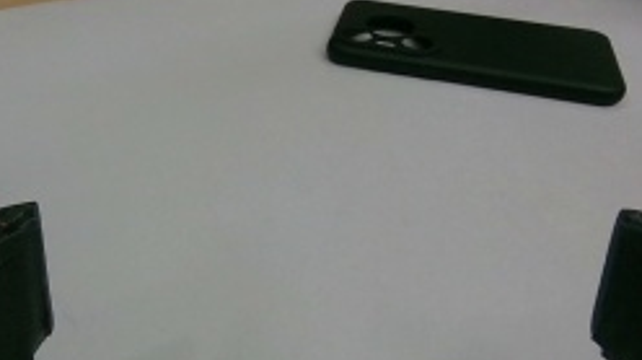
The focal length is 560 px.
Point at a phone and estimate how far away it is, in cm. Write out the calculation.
Location: (480, 50)
Edge pixels: (338, 27), (619, 71)
Size in pixels = sqrt((619 - 338)^2 + (71 - 27)^2) = 284 px
Physical size: about 16.0 cm
Distance = focal length * physical size / size in pixels = 560 * 16.0 / 284 = 31.5 cm
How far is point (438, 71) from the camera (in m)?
0.314
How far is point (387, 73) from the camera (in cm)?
32.3
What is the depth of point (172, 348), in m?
0.187
